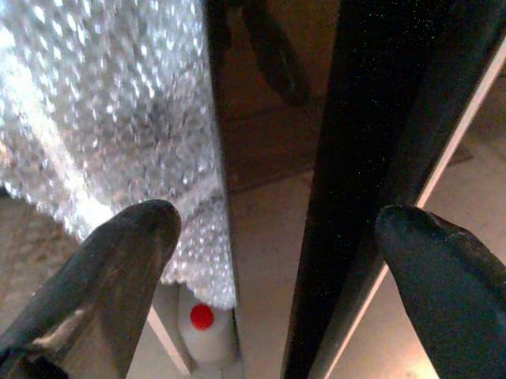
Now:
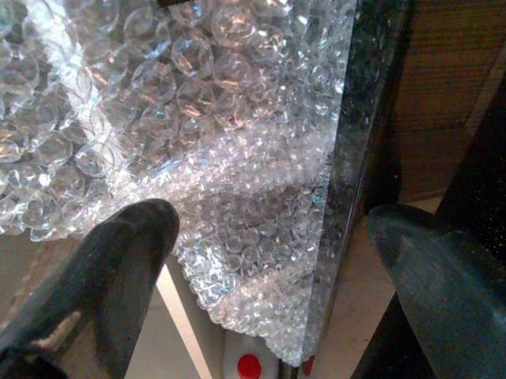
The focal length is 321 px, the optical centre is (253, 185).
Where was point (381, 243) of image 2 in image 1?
on the gripper
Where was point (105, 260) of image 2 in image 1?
on the gripper
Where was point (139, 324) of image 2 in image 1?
on the gripper
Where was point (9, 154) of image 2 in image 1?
out of view
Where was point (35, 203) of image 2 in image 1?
out of view
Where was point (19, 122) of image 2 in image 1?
out of view
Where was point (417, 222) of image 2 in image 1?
on the gripper
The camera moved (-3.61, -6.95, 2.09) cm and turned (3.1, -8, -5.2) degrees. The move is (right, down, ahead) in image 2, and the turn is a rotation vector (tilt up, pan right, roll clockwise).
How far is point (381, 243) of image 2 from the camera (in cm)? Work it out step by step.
Match in image 1: it moves with the camera, so can't triangulate
Estimated depth ~ 8.4 cm
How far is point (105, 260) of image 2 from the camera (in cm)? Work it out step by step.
Match in image 1: it moves with the camera, so can't triangulate
Estimated depth ~ 6.1 cm
